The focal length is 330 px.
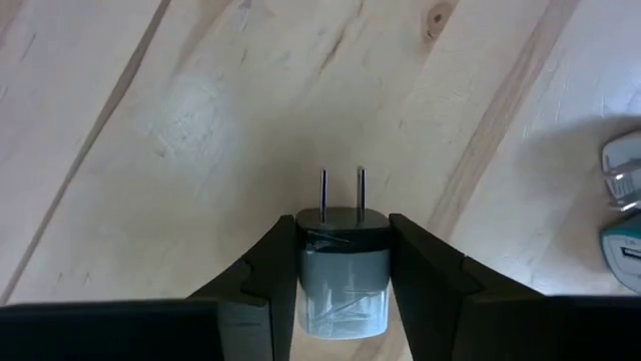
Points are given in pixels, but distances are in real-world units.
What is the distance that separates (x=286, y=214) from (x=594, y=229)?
0.447ft

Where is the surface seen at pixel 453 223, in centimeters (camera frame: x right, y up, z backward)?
(5.5, -1.8, -13.2)

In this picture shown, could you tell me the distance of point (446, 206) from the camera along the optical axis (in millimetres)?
131

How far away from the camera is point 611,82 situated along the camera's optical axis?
13.6cm

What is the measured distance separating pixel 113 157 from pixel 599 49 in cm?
19.4

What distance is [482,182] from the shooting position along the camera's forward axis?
0.434 feet

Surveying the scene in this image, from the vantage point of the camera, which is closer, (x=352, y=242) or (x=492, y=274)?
(x=492, y=274)

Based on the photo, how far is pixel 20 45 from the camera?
0.10 m

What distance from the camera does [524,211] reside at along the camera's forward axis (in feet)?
0.45

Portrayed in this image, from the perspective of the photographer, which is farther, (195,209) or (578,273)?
(578,273)

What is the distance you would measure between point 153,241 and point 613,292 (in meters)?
0.20

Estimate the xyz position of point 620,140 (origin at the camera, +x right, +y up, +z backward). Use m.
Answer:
(0.123, 0.015, -0.131)

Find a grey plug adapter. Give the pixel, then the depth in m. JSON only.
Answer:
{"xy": [342, 271], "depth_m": 0.097}

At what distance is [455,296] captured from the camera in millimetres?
62

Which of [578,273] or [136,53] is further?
[578,273]

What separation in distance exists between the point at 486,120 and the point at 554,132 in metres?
0.03

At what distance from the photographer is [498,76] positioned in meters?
0.13

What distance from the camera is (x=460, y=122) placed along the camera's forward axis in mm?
128
